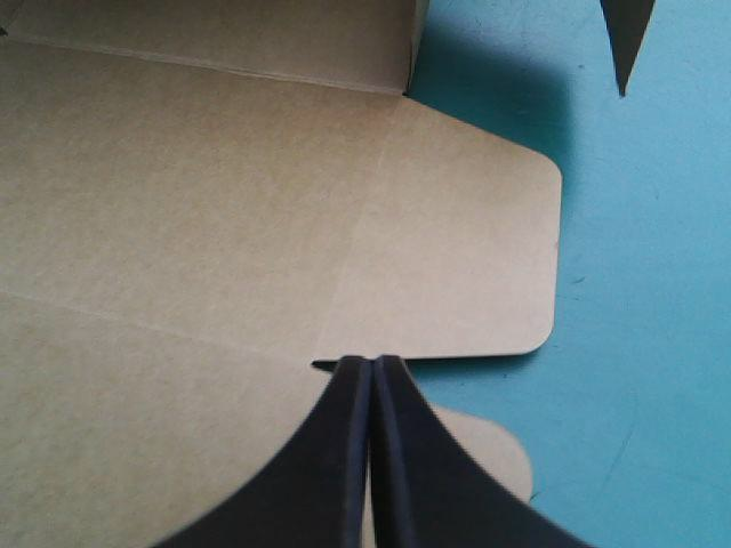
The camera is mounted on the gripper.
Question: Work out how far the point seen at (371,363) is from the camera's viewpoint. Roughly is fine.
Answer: 11 centimeters

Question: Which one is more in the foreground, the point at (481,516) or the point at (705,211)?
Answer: the point at (481,516)

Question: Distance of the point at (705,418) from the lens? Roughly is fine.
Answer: 24 centimeters

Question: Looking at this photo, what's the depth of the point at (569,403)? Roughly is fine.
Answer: 24 centimeters

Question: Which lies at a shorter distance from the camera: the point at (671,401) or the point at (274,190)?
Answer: the point at (671,401)

